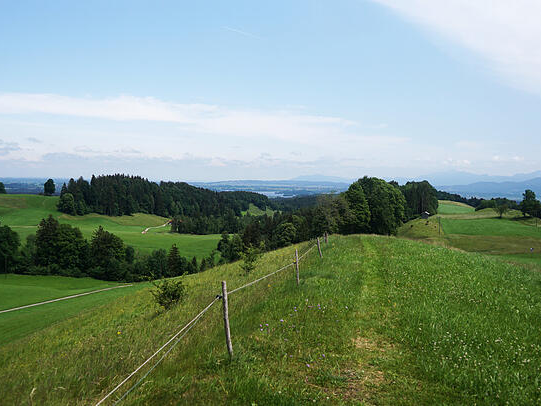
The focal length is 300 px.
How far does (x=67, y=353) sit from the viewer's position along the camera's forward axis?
9469mm

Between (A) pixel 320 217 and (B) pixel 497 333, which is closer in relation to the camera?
(B) pixel 497 333

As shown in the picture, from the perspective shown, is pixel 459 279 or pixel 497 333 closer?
pixel 497 333

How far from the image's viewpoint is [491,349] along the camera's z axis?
737 cm

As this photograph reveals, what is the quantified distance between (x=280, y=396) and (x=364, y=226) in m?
57.0

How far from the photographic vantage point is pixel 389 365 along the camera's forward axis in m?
6.97

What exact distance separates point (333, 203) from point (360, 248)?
97.2ft

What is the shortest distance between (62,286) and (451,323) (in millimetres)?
67567

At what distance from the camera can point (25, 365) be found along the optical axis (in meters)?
9.20

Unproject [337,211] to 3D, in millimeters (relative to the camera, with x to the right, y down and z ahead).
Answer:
(11407, 1519, 51545)

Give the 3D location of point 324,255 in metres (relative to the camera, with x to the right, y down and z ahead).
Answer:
(3.47, 3.42, 19.44)

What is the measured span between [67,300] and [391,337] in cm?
4672

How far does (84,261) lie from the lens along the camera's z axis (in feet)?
243

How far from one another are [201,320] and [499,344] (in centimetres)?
808

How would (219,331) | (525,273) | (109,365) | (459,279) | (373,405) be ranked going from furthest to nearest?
(525,273) > (459,279) > (219,331) > (109,365) > (373,405)

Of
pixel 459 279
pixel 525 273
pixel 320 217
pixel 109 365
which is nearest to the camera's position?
pixel 109 365

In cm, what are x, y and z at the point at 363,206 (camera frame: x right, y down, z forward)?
(1794, 75, 5852)

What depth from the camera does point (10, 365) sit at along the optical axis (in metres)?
11.1

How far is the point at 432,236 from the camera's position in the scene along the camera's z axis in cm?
7248

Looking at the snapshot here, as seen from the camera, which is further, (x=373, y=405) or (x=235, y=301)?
(x=235, y=301)

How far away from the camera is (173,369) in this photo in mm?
6365

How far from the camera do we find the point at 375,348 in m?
7.83

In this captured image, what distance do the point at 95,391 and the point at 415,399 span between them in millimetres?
6177
